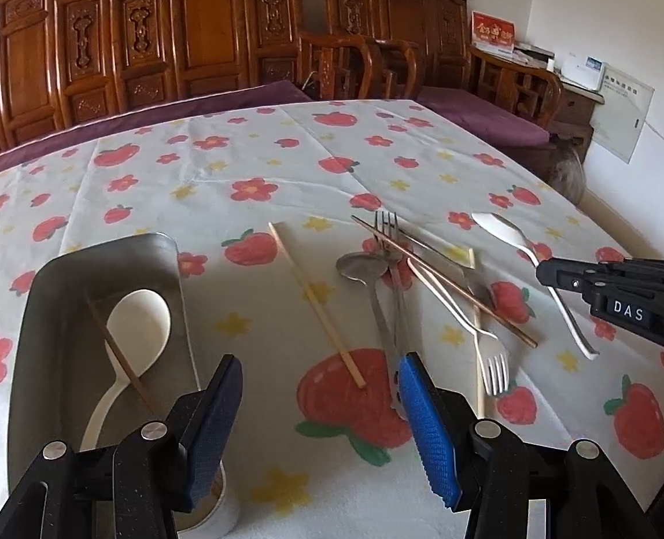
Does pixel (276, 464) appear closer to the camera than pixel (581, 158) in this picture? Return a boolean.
True
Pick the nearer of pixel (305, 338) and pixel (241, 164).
Pixel (305, 338)
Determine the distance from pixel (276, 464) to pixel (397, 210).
~29 cm
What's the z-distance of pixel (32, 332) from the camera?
~17 cm
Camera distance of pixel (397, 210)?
~38 cm
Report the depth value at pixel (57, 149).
~77 cm
